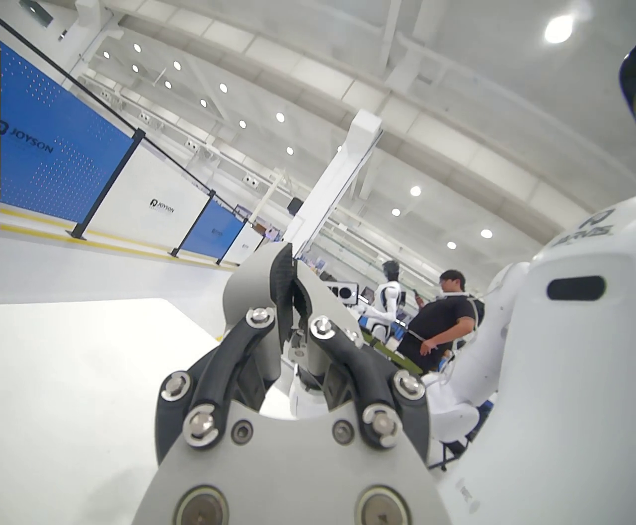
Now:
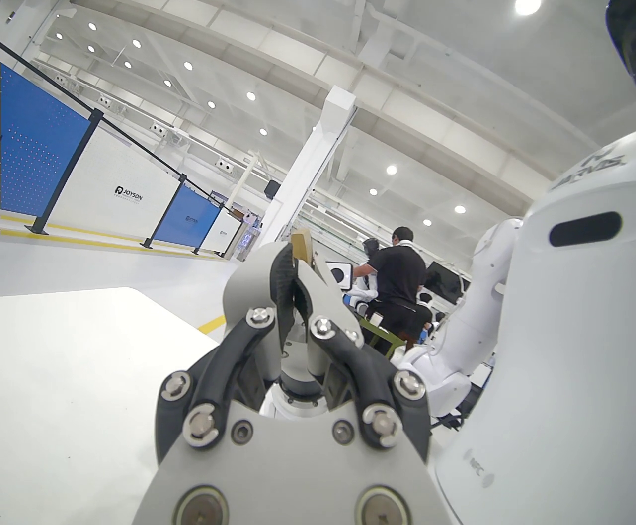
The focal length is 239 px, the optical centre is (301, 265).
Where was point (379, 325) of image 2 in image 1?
[396, 350]
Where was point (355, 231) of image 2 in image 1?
[376, 251]
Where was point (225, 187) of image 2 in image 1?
[250, 202]
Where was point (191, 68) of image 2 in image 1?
[226, 90]
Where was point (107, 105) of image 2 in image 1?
[147, 121]
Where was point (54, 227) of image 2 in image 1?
[92, 233]
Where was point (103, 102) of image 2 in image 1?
[143, 118]
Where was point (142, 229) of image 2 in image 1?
[171, 240]
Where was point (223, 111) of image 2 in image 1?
[253, 131]
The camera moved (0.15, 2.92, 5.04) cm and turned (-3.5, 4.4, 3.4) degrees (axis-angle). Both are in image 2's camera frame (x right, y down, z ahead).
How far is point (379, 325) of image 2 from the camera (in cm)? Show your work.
In image 1: (396, 350)
Lens distortion: small
Without the rotation = (396, 350) rotated by (3.5, -4.4, -3.4) degrees = (378, 327)
Disparity in y = 327 − 325 = 2 px, too small to triangulate
Depth by eye ≈ 212.0 cm
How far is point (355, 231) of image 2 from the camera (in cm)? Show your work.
In image 1: (376, 251)
Lens distortion: small
Without the rotation = (376, 251) rotated by (3.5, -4.4, -3.4) degrees = (355, 233)
Disparity in y = 233 − 231 = 2 px, too small to triangulate
Depth by eye ≈ 740.8 cm
